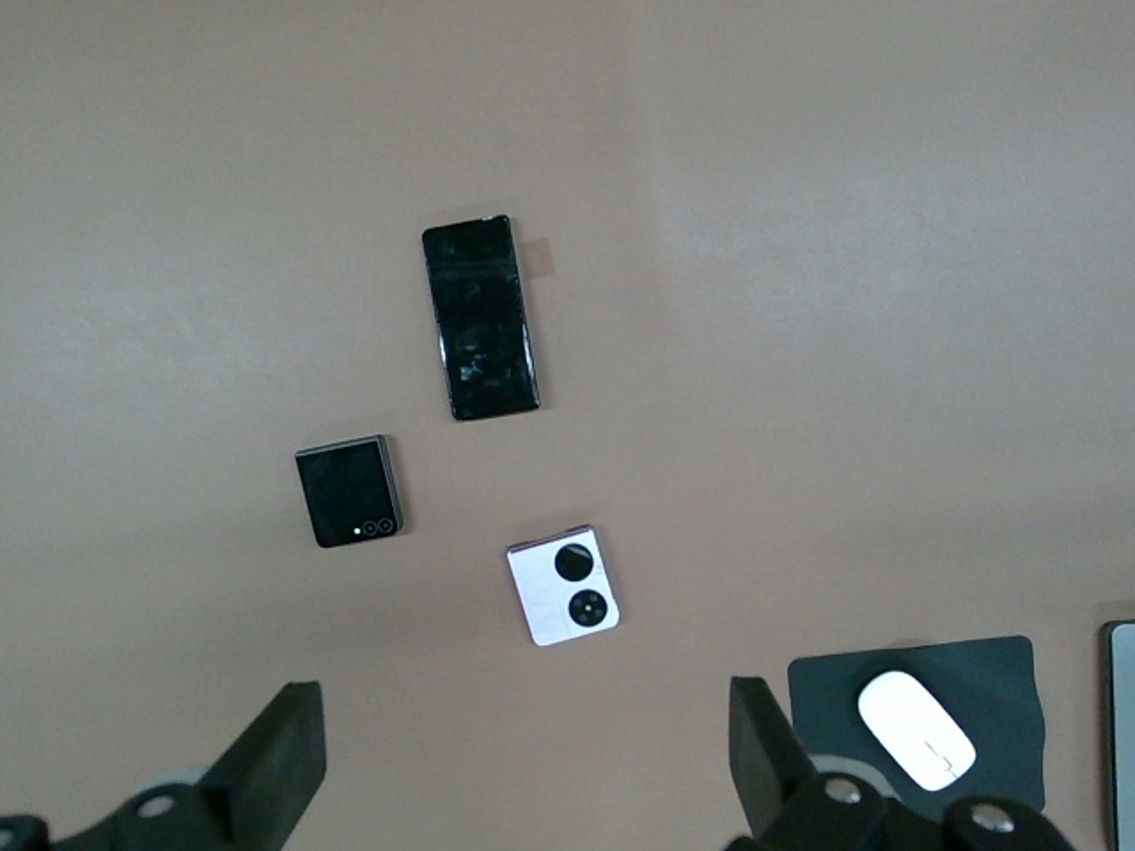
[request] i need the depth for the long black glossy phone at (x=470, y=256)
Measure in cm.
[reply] 55.3 cm
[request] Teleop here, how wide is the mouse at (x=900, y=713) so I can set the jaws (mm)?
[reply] 56 mm
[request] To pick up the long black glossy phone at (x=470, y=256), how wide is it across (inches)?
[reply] 2.8 in
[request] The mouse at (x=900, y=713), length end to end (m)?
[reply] 0.111 m
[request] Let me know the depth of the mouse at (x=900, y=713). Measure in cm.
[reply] 56.5 cm
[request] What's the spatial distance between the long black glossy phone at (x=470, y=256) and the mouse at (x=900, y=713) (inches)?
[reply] 20.3 in
